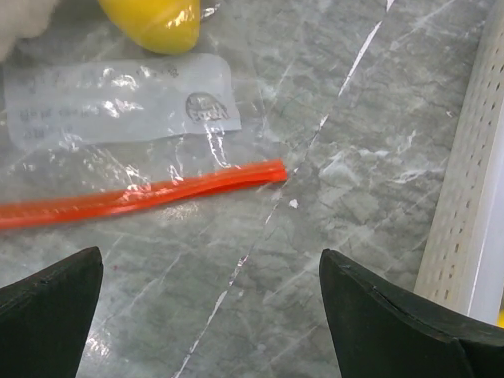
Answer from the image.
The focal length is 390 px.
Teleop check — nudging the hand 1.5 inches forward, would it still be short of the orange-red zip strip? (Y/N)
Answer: Y
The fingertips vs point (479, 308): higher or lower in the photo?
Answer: The fingertips are higher in the photo.
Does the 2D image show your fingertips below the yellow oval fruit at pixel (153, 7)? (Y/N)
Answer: Y.
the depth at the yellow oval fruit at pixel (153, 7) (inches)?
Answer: Somewhere near 8.5 inches.
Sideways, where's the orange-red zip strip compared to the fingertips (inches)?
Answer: Just about 3.4 inches left.
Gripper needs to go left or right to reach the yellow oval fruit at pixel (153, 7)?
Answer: Left, no doubt.
